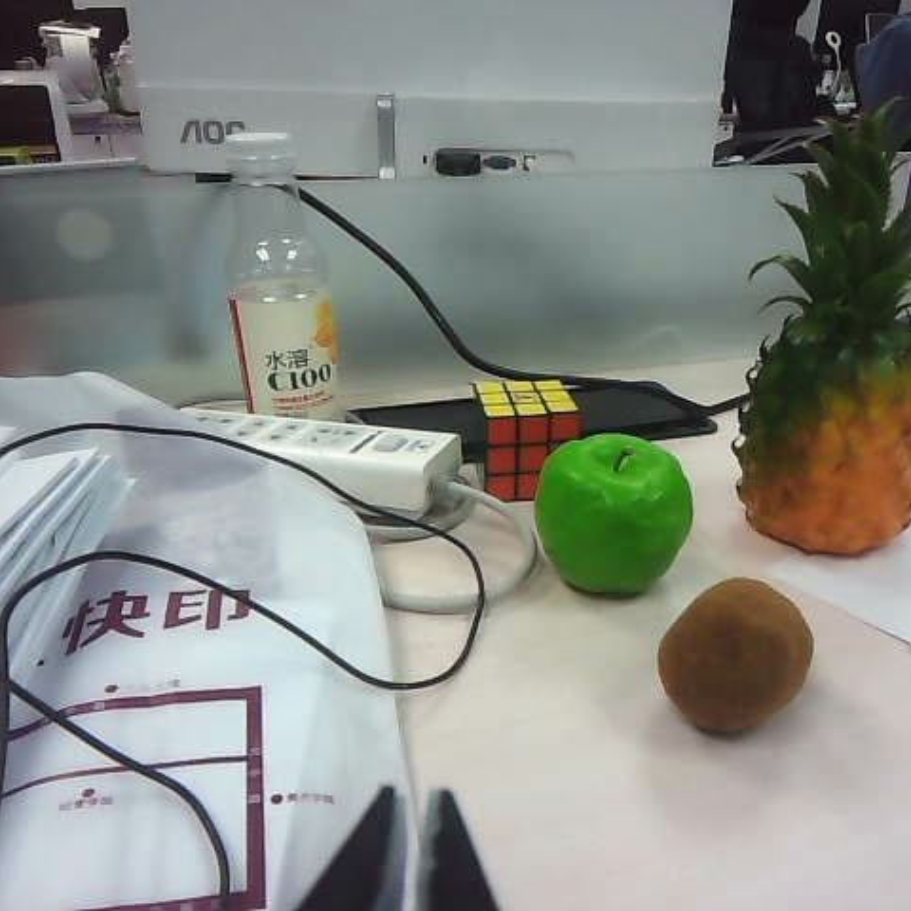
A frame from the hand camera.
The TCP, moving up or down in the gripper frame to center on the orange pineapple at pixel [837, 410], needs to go 4.2 inches down.
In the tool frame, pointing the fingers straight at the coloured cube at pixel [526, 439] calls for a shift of 0.8 inches right and 6.2 inches down.
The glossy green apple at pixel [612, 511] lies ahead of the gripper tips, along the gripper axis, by 10.7 inches.
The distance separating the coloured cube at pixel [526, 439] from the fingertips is 16.3 inches.
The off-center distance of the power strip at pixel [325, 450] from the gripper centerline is 3.7 inches left.
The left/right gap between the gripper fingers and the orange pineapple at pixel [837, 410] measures 6.7 inches right.
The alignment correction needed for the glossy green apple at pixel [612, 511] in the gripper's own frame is 2.3 inches right and 5.3 inches down.
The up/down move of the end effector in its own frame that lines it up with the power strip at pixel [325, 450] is 6.1 inches down.
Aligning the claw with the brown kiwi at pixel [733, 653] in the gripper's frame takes 3.7 inches right and 5.6 inches down.
